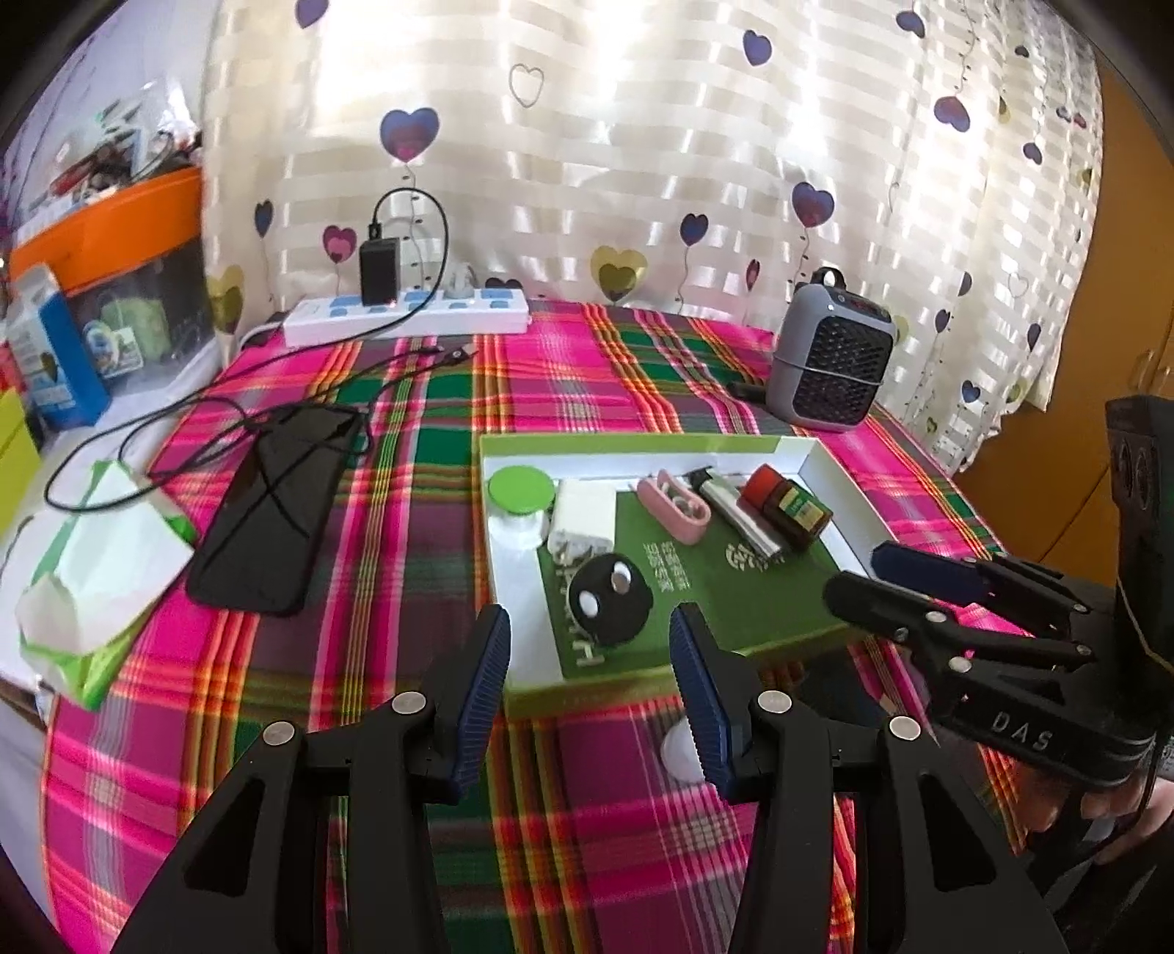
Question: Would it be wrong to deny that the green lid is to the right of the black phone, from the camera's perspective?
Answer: yes

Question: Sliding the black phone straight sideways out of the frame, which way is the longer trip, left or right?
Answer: right

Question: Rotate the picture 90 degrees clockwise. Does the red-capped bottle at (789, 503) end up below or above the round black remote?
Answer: below

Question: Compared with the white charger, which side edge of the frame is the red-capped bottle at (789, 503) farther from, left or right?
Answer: left

